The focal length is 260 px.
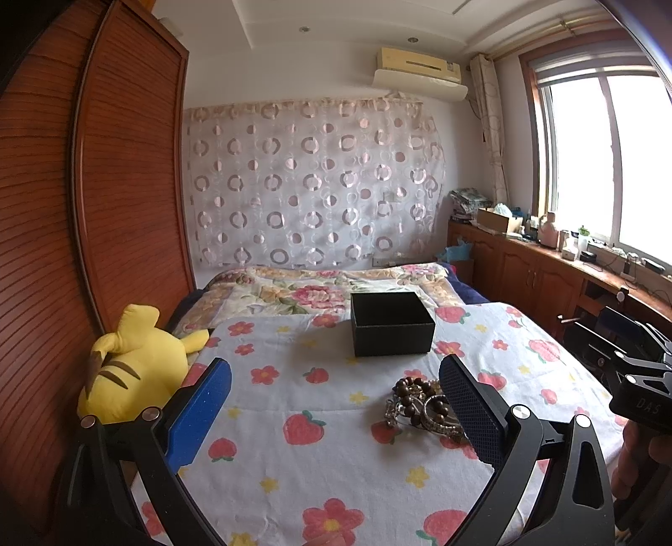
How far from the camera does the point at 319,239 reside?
2223 mm

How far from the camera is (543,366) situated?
0.33 metres

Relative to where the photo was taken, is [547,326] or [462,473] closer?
[462,473]

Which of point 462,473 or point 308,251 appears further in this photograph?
point 308,251

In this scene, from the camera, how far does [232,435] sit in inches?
9.98

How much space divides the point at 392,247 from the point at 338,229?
20.66 inches

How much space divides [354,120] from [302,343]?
2084mm

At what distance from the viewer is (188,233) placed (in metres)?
2.04

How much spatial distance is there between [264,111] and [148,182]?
1422 mm

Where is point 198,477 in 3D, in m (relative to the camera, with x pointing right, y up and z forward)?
(-0.147, -0.205, 0.190)

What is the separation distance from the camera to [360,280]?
145.1cm

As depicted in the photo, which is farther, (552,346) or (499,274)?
(499,274)

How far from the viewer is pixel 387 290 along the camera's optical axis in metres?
1.35

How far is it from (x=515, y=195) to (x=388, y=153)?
3.906 feet

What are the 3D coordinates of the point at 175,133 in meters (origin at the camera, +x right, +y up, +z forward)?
(-0.806, 0.768, 0.949)

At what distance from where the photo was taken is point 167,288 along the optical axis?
3.331 ft

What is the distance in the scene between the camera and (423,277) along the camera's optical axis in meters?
1.42

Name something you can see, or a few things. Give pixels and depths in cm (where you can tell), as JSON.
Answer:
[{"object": "wooden wardrobe", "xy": [84, 210]}, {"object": "floral quilt", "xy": [319, 290], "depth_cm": 133.7}, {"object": "yellow plush toy", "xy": [135, 370], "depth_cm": 46.2}]
